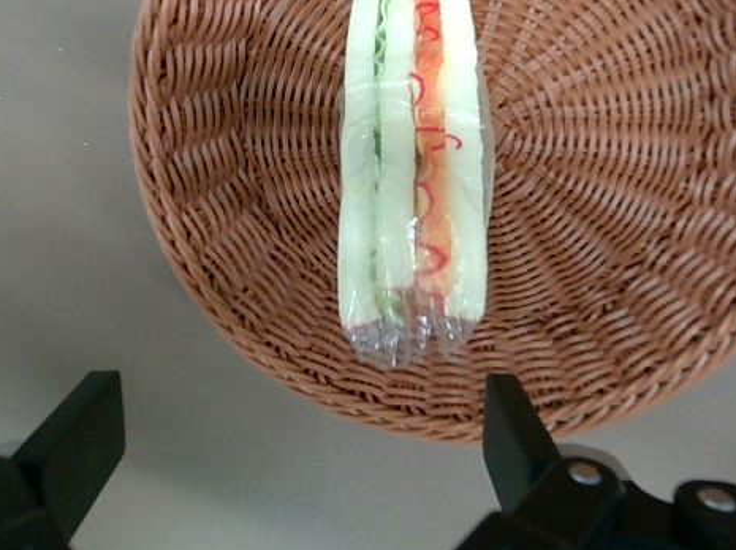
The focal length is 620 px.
TCP aim correction toward the reddish-brown wicker basket at pixel (633, 113) (cm; count right and up as positive) = [14.0, 6.5]
Aim at the sandwich at pixel (413, 161) image vertical direction = up
the sandwich at pixel (413, 161) side-to-side offset from the fingertips (cm; use signs: + is right) = 3.3
